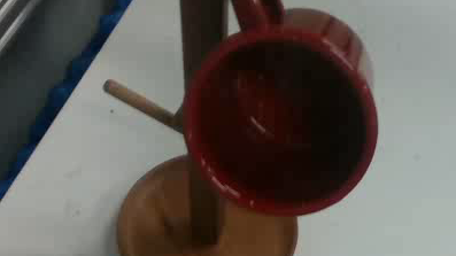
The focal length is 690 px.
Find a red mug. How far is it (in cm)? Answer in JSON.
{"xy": [281, 114], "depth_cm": 42.5}
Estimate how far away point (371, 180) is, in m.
0.63
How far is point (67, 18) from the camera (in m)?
0.94
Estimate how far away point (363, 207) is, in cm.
61.2
